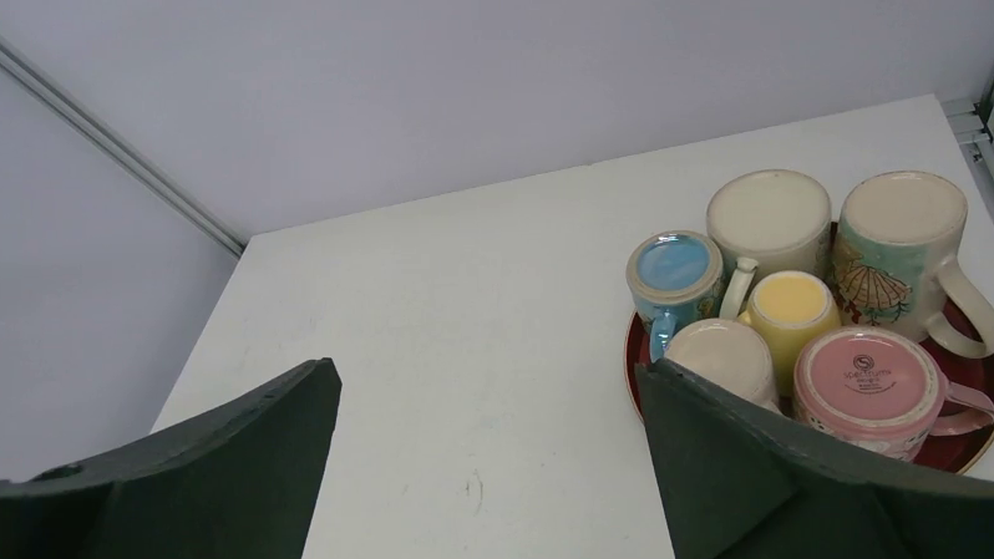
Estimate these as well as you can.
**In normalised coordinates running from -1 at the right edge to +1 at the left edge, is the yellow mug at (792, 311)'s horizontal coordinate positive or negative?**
Negative

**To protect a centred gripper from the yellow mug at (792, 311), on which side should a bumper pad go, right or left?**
Right

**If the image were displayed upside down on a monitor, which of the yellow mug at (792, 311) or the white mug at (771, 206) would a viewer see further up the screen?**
The yellow mug

